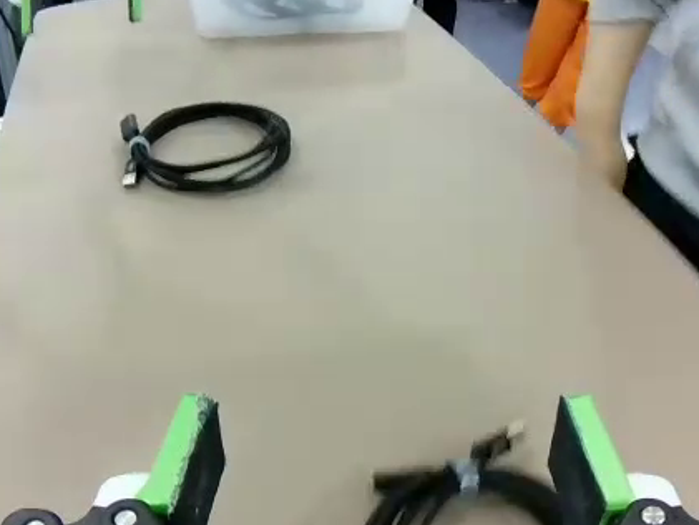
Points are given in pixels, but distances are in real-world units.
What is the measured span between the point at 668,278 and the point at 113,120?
0.56m

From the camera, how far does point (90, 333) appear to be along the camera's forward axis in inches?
15.29

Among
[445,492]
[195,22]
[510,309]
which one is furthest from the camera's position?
[195,22]

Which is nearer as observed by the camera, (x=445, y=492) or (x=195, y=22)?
(x=445, y=492)

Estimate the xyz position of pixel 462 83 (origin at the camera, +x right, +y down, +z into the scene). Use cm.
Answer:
(13.7, -21.8, 70.3)

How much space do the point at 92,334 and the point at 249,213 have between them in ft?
0.55

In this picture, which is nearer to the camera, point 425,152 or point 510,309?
point 510,309

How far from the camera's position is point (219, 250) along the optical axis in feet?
1.50

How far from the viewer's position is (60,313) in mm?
398

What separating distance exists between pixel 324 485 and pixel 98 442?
138 mm

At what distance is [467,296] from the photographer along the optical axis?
1.446 ft

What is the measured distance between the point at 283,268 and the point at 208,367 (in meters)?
0.10

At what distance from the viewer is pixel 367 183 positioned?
0.54 meters

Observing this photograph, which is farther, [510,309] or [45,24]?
[45,24]

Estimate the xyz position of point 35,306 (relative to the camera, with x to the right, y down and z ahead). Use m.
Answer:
(-0.231, 0.032, 0.399)

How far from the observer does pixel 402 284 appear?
44.6 centimetres

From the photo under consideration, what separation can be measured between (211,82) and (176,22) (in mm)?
209

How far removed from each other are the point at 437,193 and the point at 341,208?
0.09 metres

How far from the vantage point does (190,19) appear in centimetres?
79.9

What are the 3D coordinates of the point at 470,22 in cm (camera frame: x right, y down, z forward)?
(70.6, -141.3, 329.0)

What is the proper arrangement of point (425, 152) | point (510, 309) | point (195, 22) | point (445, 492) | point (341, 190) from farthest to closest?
1. point (195, 22)
2. point (425, 152)
3. point (341, 190)
4. point (510, 309)
5. point (445, 492)

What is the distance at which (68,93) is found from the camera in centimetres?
62.7

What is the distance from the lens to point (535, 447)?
34.9cm
